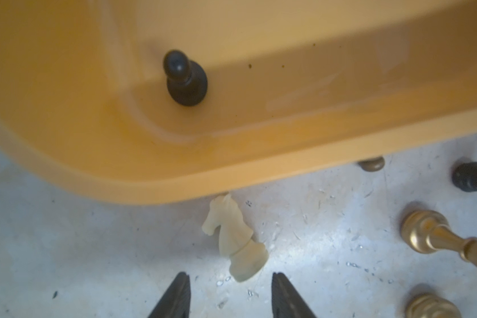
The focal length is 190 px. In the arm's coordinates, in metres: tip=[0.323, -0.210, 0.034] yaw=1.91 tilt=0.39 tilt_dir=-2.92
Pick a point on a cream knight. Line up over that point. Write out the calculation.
Cream knight: pixel (230, 227)
Spot straight below the gripper: (223, 259)
Offset right in the picture ≈ 0.004 m
Offset up in the picture ≈ 0.019 m
Picture right, in the arm's axes = (cos(yaw), sin(yaw)) = (cos(1.91), sin(1.91)) = (-0.333, 0.943)
Picture up, in the arm's axes = (-sin(yaw), cos(yaw)) = (-0.943, -0.333)
Move = offset right × picture right + offset up × picture up = 0.004 × (-0.333, 0.943) + 0.019 × (-0.943, -0.333) = (-0.019, -0.003) m
Goal = tip + move = (0.323, -0.210) + (-0.019, -0.003) = (0.304, -0.213) m
Length of the move = √((-0.019)² + (-0.003)²) = 0.019 m
Lined up to begin with (within 0.02 m)? 0.019 < 0.02, so yes
